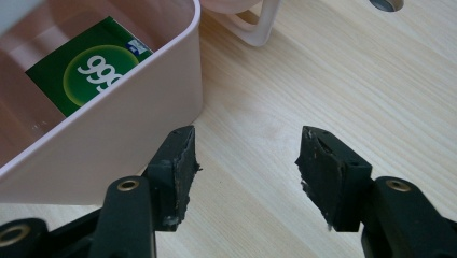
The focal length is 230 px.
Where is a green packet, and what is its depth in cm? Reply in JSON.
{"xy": [74, 72], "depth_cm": 16.7}
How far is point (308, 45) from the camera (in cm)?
28.3
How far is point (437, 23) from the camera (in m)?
0.31
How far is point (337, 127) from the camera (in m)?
0.25
